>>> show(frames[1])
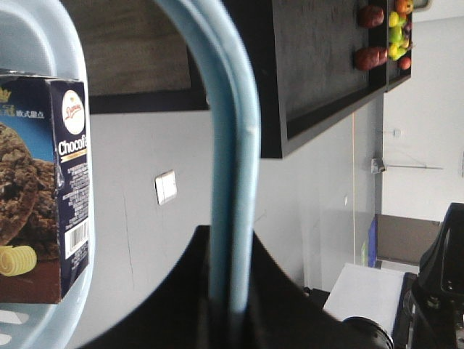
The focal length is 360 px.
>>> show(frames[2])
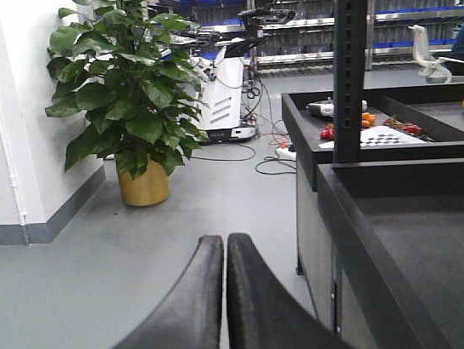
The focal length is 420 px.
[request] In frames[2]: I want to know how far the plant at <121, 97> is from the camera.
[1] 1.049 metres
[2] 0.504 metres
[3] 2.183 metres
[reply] 3
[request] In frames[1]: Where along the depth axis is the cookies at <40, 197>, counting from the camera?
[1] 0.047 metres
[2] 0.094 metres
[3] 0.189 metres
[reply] 3
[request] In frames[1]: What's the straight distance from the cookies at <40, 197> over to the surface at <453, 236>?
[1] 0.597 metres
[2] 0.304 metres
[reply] 2
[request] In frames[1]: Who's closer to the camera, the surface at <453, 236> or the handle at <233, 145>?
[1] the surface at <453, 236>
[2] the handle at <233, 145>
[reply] 2
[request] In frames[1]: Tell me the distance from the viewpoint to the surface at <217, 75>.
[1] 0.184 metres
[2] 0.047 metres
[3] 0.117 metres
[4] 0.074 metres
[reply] 4
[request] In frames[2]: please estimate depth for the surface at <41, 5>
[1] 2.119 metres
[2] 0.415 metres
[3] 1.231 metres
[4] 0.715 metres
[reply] 1
